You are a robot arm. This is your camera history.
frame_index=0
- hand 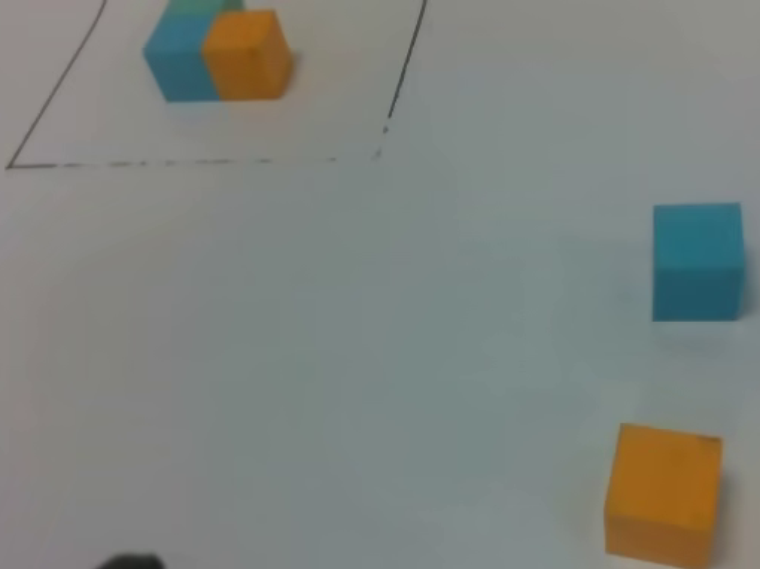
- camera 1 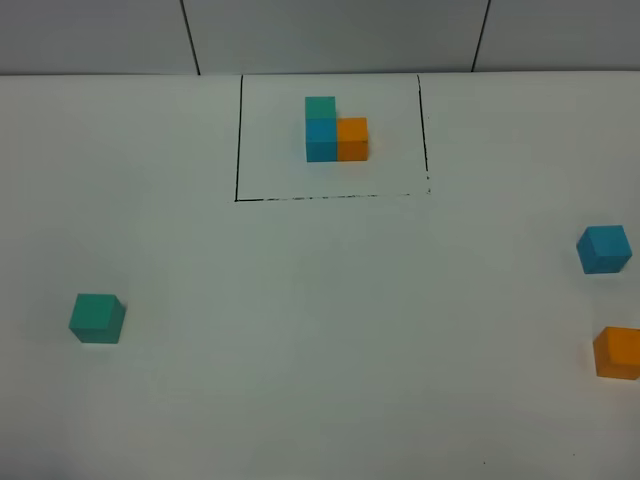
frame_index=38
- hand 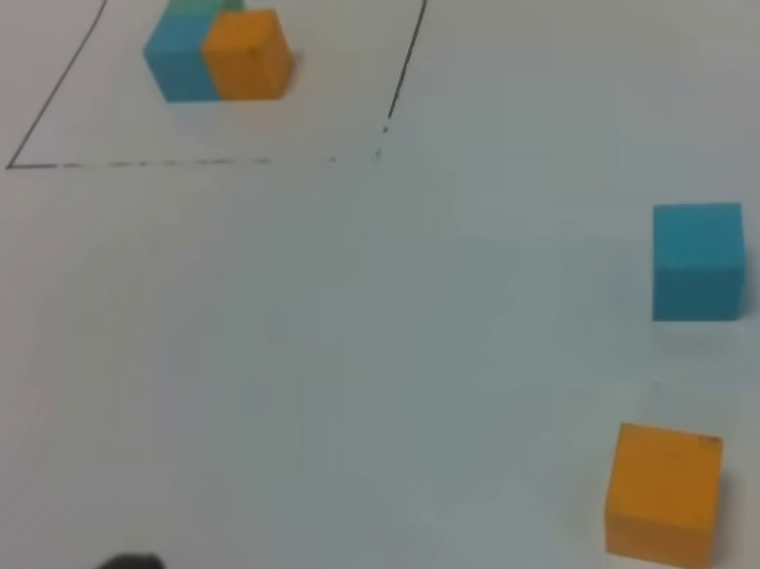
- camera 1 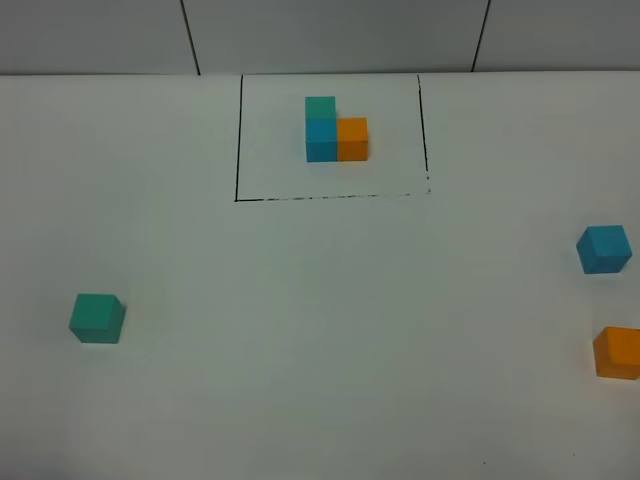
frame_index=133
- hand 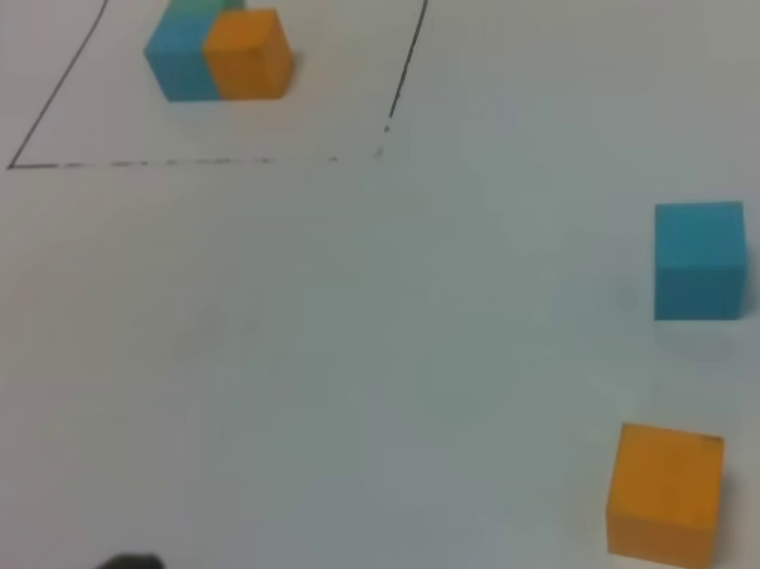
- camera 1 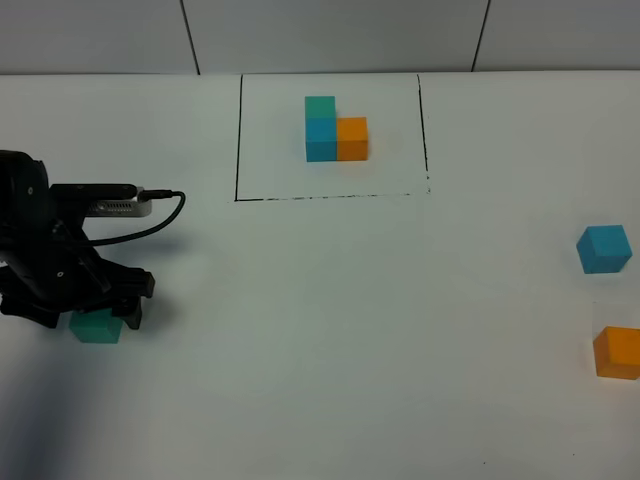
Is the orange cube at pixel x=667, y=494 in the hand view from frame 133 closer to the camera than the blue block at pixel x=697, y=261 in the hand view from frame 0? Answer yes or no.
yes

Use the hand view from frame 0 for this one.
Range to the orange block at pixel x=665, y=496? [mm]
345 mm

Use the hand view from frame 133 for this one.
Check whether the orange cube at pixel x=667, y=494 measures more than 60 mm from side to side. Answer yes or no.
no

